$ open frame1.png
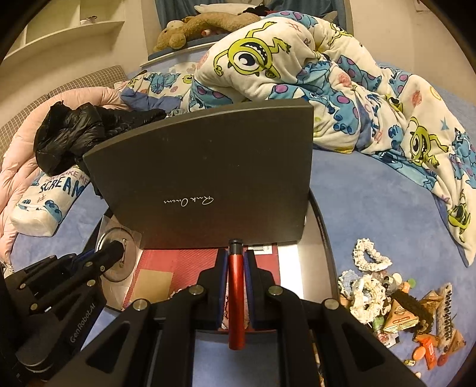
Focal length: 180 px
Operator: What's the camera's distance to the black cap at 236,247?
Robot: about 0.119 m
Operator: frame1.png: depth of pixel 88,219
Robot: about 0.419 m
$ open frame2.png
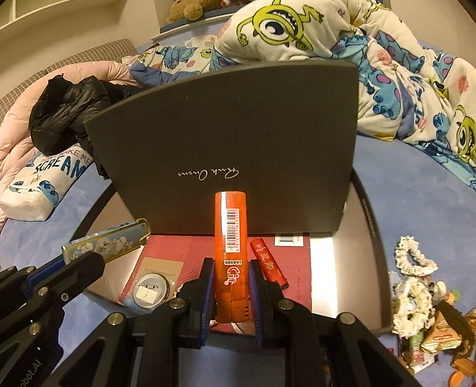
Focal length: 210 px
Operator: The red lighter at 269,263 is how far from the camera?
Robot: about 0.243 m
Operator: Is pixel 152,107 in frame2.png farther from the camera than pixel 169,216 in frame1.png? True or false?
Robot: false
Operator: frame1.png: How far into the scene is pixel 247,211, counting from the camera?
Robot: about 0.244 m
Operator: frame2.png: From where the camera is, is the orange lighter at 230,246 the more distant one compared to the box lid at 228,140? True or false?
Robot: false
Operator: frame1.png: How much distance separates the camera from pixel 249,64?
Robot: about 0.406 m
